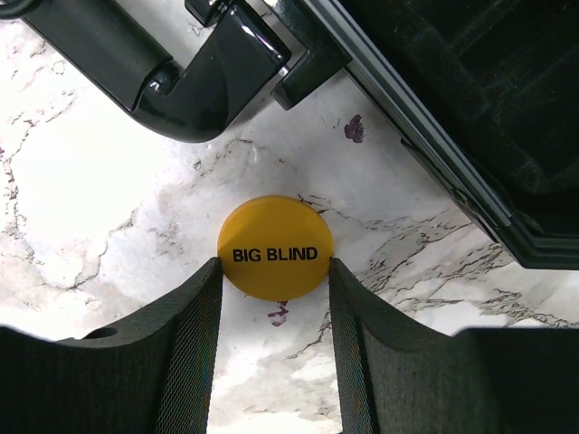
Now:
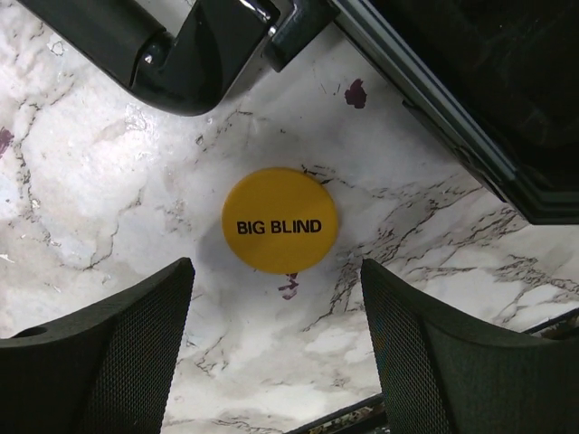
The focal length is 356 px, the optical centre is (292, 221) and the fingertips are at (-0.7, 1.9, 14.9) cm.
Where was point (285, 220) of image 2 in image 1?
[281, 247]
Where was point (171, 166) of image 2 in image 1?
[167, 189]
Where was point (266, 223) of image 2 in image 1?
[262, 251]
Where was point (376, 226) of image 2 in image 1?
[369, 257]
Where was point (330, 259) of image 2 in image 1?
[323, 288]
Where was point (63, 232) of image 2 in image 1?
[48, 251]
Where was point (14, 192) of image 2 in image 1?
[0, 207]
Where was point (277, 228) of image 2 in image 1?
[273, 255]
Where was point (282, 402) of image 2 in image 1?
[265, 430]
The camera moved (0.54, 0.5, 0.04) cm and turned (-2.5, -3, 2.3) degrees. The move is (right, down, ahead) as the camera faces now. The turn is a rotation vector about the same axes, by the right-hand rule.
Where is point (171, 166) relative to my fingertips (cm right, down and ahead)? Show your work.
In image 1: (167, 189)
Lens distortion: small
Corrected for the turn = (167, 189) rotated by (2.5, 3, -2.3) degrees = (186, 179)
Disparity in x = 186 - 171 = 15 px
Pixels from centre = 186 - 292 = -106 px
Depth = (focal length × move right - pixels from centre × move ahead) / disparity = (356 × 0.54 - (-106) × 0.04) / 15 = (192.24 - (-4.24)) / 15 = 196.48 / 15 = 13.1 cm
Right of the camera = (x - centre x) × depth / focal length = (171 - 292) × 13.1 / 356 = -4.5 cm
Down from the camera = (y - centre y) × depth / focal length = (166 - 221) × 13.1 / 356 = -2.0 cm
Offset = (right, down, depth) - fingertips = (-4.5, -2.0, 13.1) - (-0.7, 1.9, 14.9) = (-3.8, -3.9, -1.8) cm
Is that point where the fingertips would close? no
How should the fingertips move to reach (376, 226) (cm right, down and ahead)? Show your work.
In image 1: (369, 257)
Lens distortion: small, but the point shifts too little to triangulate reliably
Estimated depth ≈ 14.8 cm
Right of the camera = (x - centre x) × depth / focal length = (376 - 292) × 14.8 / 356 = 3.5 cm
Down from the camera = (y - centre y) × depth / focal length = (226 - 221) × 14.8 / 356 = 0.2 cm
Offset = (right, down, depth) - fingertips = (3.5, 0.2, 14.8) - (-0.7, 1.9, 14.9) = (4.2, -1.7, -0.1) cm
Is that point where the fingertips would close? maybe
